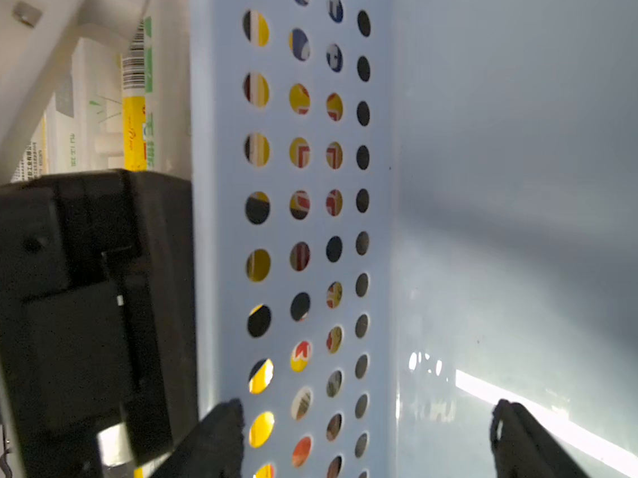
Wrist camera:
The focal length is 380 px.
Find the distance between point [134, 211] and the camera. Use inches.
Point [134, 211] sits about 4.3 in away.

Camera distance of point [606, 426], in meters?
Somewhere near 0.111 m.

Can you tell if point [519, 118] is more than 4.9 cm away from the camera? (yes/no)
Yes.

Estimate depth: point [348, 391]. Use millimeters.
Point [348, 391] sits about 133 mm away.

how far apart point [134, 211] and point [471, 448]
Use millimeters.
Best guess: 139 mm.

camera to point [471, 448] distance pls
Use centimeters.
14.2 cm or so.

